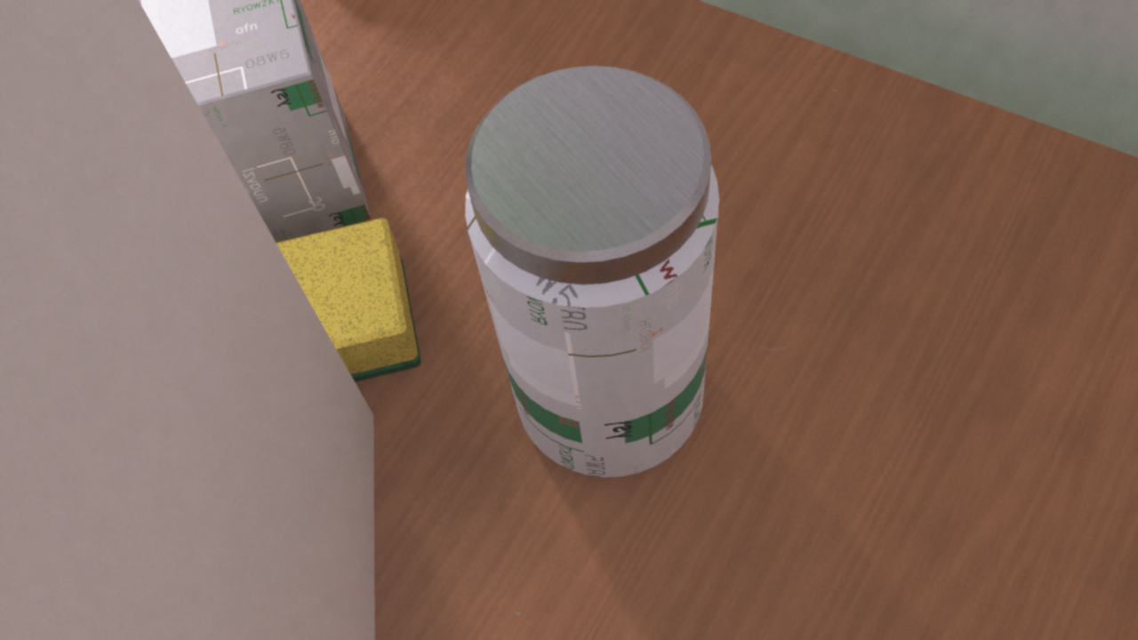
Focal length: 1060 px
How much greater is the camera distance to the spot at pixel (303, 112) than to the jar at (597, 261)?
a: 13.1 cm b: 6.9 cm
a
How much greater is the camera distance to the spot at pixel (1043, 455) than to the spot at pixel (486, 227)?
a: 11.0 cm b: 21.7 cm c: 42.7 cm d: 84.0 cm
a
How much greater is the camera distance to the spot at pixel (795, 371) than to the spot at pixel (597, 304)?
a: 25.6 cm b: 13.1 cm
b
